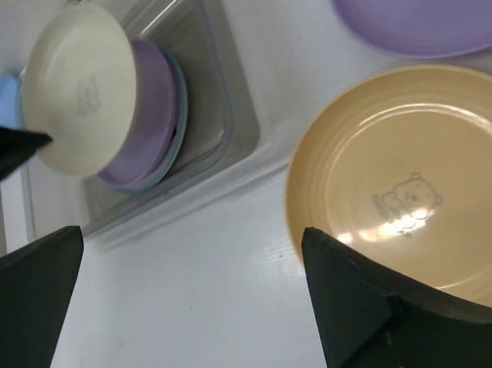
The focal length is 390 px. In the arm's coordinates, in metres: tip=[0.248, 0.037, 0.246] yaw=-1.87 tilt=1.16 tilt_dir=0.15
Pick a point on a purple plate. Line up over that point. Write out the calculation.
Purple plate: at (142, 152)
Going straight down, the gripper lands at: (400, 231)
Error right in the picture: about -0.272 m
Error up in the picture: about 0.093 m
Picture right, in the arm's axes = (cos(yaw), sin(yaw)) = (cos(-1.87), sin(-1.87)) = (-0.295, -0.956)
Picture up, in the arm's axes = (-sin(yaw), cos(yaw)) = (0.956, -0.295)
Move = error right * picture right + error up * picture up = -0.272 * (-0.295, -0.956) + 0.093 * (0.956, -0.295) = (0.169, 0.233) m
Target = tip + move = (0.248, 0.037) + (0.169, 0.233) = (0.417, 0.270) m
Distance to move = sqrt(0.169^2 + 0.233^2) = 0.288 m
Lined up before moving (within 0.02 m)? 0.288 >= 0.02, so no
